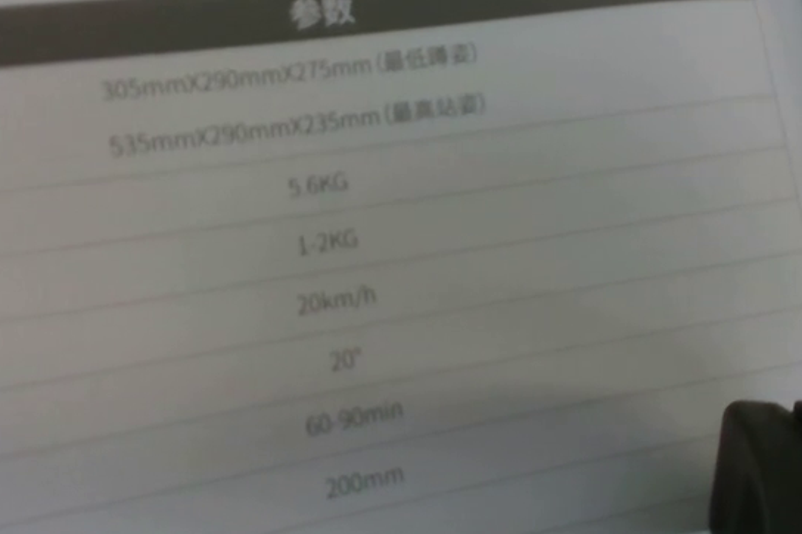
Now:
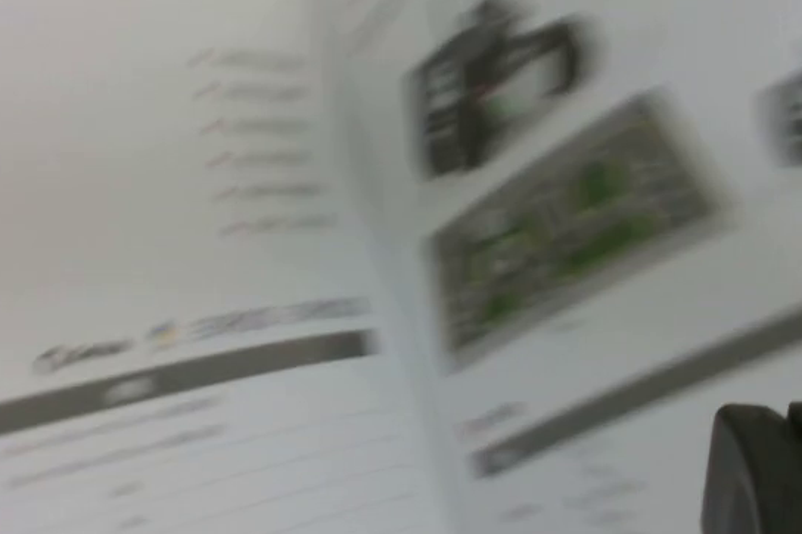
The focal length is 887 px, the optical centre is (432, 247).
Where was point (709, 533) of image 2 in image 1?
on the gripper
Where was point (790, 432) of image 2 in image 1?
on the gripper
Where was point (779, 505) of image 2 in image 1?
on the gripper
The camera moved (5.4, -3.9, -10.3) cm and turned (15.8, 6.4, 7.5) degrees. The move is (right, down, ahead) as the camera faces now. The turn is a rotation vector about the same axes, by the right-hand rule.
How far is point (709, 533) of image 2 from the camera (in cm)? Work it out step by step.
In image 1: it moves with the camera, so can't triangulate
Depth ~ 11.4 cm
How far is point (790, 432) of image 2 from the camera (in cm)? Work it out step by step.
In image 1: it moves with the camera, so can't triangulate
Depth ~ 10.1 cm
